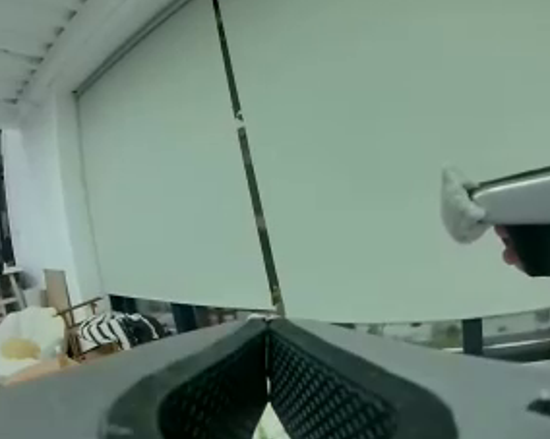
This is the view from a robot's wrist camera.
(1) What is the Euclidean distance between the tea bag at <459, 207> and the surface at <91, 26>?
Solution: 237 centimeters
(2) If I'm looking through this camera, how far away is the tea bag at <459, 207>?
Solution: 19 centimeters
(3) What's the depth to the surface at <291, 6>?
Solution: 115 centimeters
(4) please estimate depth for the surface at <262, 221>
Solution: 142 centimeters
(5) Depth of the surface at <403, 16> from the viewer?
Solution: 94 centimeters
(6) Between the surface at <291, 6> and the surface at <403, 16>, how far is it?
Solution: 53 centimeters
